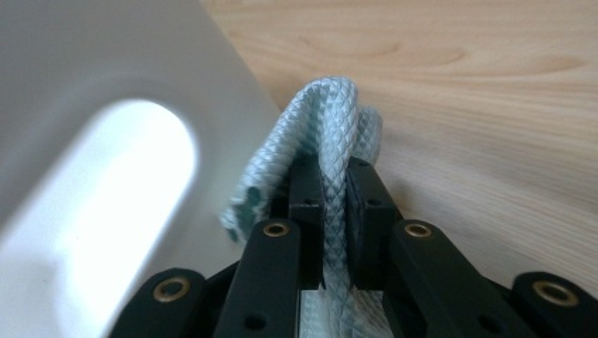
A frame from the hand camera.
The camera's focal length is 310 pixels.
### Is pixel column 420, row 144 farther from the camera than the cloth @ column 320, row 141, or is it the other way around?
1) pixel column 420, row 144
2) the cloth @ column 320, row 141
1

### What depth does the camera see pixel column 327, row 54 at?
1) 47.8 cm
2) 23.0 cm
2

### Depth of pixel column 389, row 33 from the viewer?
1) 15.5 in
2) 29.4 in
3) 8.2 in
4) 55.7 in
3

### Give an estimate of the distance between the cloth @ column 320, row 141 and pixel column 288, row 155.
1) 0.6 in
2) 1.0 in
1

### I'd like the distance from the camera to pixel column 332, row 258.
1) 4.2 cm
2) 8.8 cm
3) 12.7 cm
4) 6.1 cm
2

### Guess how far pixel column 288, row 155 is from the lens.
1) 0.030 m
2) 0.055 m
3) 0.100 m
3

